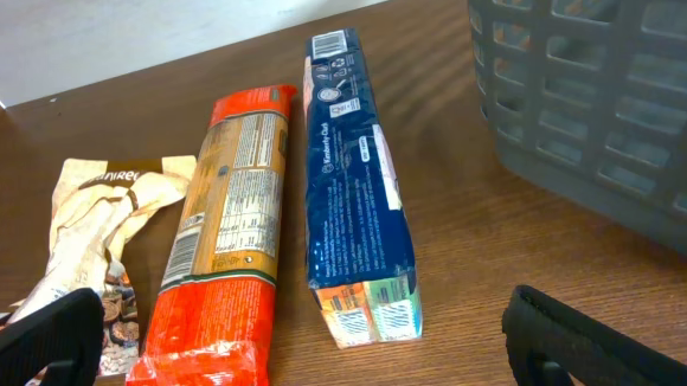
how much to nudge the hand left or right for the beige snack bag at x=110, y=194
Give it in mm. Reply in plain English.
187 millimeters left or so.
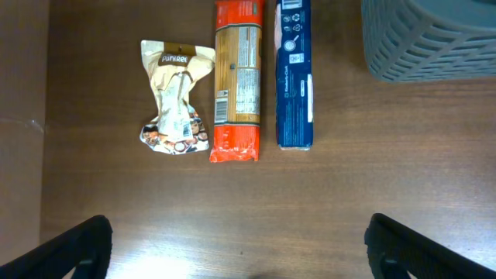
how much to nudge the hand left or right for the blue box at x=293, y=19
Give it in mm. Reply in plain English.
69 millimeters right or so.
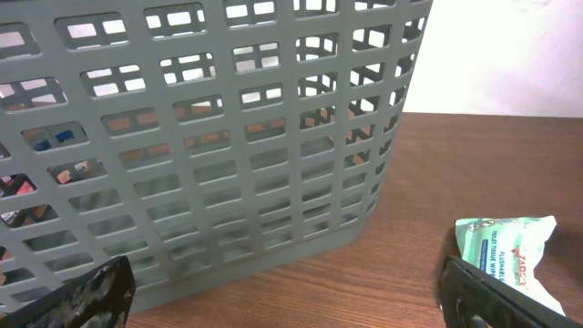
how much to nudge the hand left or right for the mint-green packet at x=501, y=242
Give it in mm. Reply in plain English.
185 millimeters right or so.
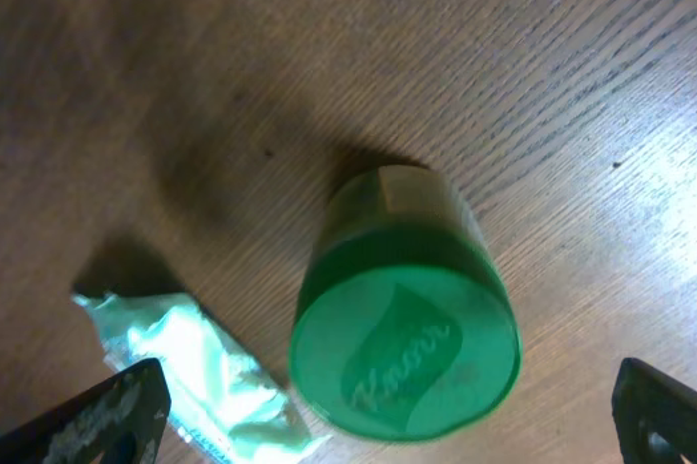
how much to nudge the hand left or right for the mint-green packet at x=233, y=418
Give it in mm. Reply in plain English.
73 millimeters left or so.
